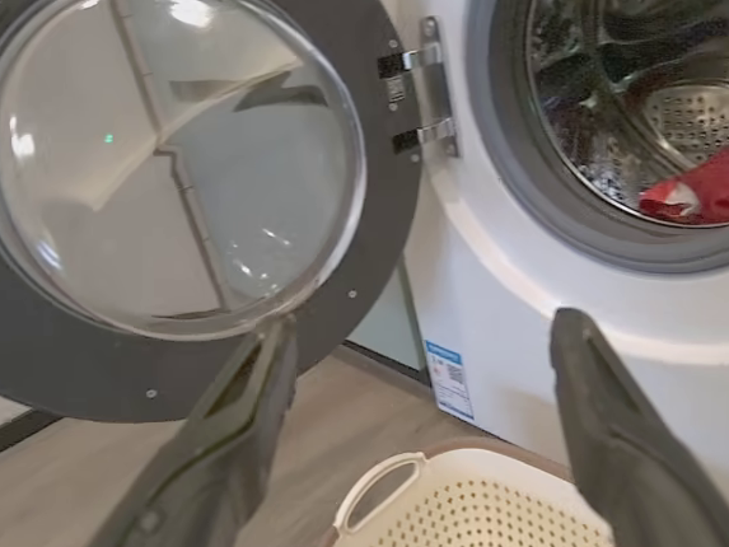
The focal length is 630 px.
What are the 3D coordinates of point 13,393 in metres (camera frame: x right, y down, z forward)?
(-0.271, 0.093, 0.505)

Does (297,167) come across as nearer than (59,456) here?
Yes

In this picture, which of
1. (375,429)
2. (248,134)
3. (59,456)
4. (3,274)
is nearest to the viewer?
(3,274)

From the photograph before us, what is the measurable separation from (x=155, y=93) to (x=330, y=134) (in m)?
0.151

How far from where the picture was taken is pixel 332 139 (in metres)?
0.557

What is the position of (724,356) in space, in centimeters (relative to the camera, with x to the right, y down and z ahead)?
(30.3, 7.2, 50.2)

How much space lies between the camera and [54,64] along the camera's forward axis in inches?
17.08

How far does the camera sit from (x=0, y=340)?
48.7cm

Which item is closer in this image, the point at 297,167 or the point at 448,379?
the point at 297,167

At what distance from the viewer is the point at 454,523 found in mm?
670

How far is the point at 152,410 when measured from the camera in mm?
568

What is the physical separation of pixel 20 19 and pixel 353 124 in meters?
0.260

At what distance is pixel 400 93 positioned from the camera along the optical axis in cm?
58.3

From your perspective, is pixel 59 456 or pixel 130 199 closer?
pixel 130 199

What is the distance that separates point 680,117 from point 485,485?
501 millimetres

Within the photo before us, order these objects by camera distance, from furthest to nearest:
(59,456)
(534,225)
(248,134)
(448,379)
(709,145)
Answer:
(59,456) → (448,379) → (709,145) → (534,225) → (248,134)

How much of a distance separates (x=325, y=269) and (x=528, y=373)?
11.09 inches

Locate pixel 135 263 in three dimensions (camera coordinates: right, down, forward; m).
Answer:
(-0.184, -0.007, 0.517)

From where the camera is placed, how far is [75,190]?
1.550 ft

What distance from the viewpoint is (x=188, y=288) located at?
0.546 meters

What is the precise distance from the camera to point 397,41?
0.567 metres

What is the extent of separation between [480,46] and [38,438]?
1.032 meters

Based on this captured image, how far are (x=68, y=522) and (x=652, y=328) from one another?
0.830 meters
